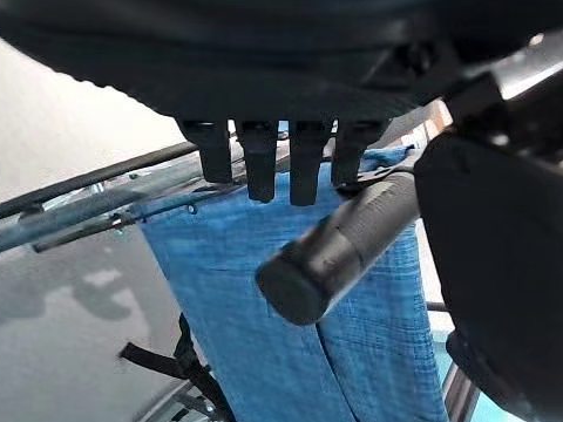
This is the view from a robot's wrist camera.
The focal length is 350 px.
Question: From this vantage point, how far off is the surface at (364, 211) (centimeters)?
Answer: About 15.6 cm.

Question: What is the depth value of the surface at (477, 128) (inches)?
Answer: It's 2.5 in away.

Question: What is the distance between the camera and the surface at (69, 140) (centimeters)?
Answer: Looks like 78.1 cm.

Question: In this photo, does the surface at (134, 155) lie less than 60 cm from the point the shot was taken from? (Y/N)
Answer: N.

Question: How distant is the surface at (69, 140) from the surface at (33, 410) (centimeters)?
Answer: Looks like 54.5 cm.

